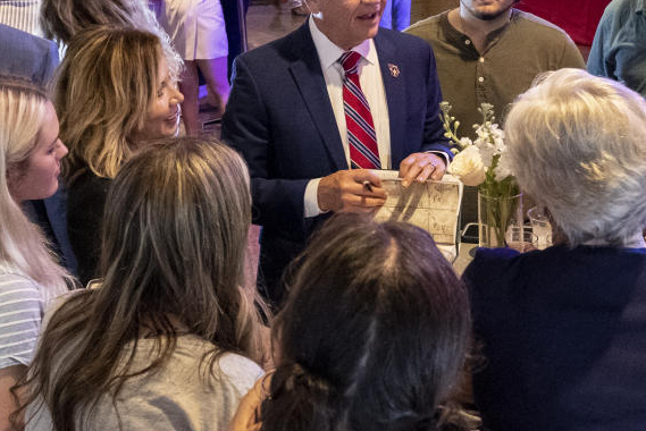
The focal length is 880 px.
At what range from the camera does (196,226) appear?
135cm

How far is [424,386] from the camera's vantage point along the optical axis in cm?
94

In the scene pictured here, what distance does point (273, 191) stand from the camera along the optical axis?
2.24 m

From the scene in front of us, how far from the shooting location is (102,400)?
122 centimetres

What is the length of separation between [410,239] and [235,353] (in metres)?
0.45

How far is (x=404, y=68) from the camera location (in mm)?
2429

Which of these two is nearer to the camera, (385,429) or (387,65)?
(385,429)

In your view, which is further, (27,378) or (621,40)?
(621,40)

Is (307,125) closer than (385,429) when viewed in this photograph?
No

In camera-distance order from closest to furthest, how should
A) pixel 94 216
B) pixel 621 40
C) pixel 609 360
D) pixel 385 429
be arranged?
pixel 385 429, pixel 609 360, pixel 94 216, pixel 621 40

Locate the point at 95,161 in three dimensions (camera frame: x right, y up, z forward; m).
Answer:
(-0.54, 0.13, 2.13)

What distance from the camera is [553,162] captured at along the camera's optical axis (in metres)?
1.46

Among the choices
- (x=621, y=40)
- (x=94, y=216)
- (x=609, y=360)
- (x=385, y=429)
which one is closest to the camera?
(x=385, y=429)

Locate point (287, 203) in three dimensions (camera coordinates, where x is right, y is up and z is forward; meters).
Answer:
(-0.09, 0.03, 2.23)

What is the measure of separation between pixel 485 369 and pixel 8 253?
35.5 inches

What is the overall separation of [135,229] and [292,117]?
100cm

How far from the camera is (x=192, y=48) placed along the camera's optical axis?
5.70 m

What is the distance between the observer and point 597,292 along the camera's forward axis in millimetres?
1322

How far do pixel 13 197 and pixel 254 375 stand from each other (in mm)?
736

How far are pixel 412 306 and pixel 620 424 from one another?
1.81 ft

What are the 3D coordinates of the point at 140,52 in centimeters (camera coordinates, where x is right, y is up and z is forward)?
(-46, 42, 226)

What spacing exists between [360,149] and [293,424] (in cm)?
149

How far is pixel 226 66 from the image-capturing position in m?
6.02
